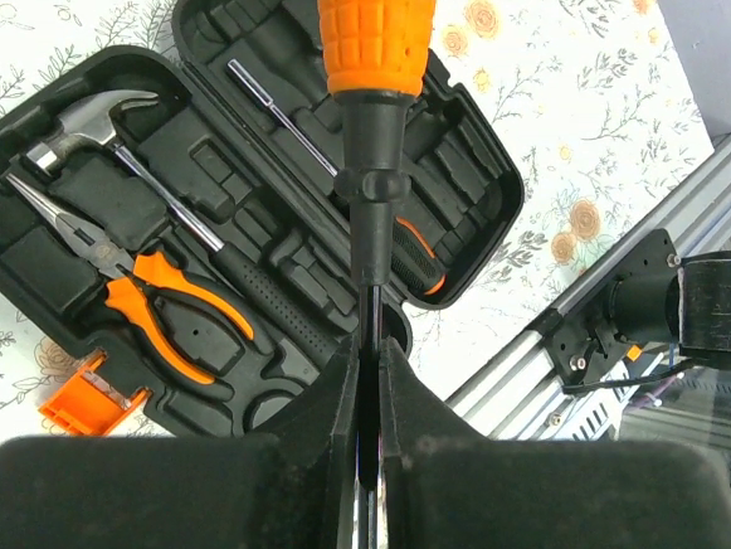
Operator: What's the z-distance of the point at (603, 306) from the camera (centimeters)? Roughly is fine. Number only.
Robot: 45
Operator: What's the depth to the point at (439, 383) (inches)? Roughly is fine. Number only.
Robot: 15
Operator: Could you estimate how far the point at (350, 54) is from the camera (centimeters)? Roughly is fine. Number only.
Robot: 10
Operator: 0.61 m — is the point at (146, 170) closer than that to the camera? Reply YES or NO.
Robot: YES
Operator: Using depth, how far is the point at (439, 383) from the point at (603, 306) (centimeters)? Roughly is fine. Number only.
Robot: 19
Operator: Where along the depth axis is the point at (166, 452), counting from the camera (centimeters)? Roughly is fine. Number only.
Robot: 3
